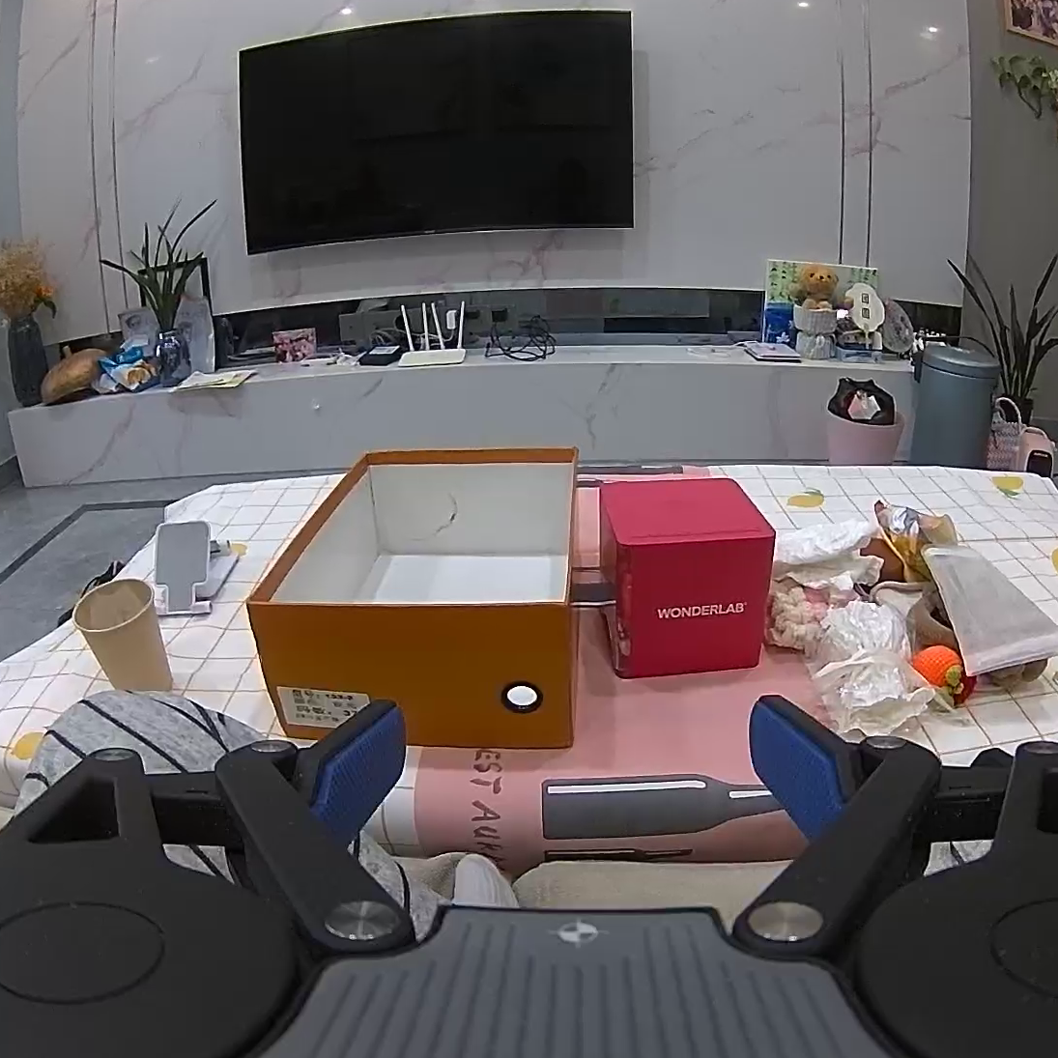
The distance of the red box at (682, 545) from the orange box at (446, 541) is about 29.8 cm.
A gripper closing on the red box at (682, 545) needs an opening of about 11.9 cm.
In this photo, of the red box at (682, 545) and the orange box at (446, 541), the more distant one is the orange box.
